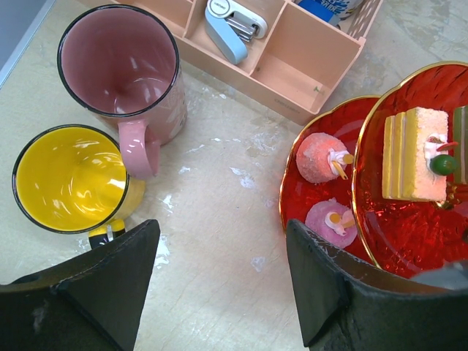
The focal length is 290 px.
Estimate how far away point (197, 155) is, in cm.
32.6
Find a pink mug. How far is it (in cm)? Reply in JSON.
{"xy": [119, 61], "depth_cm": 26.4}
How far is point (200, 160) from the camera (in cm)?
32.5
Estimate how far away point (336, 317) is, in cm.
7.7
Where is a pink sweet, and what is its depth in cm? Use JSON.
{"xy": [314, 168], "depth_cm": 30.1}
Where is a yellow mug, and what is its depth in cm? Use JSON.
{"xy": [74, 186], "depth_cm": 29.4}
